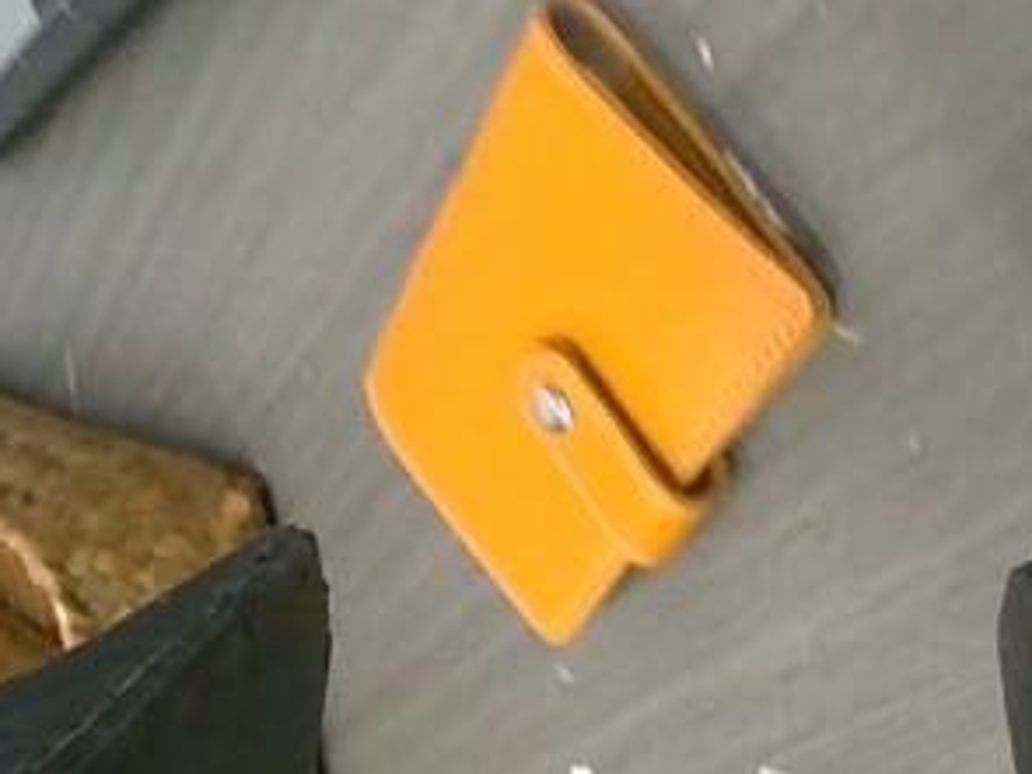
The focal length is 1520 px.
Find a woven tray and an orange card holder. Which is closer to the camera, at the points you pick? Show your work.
Woven tray: pixel (1, 527), depth ~ 38.6 cm
Orange card holder: pixel (606, 316), depth ~ 26.5 cm
Compare the depths: 26.5 < 38.6
Answer: orange card holder
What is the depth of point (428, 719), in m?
0.384
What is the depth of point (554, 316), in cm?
27.4
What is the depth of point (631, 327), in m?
0.262
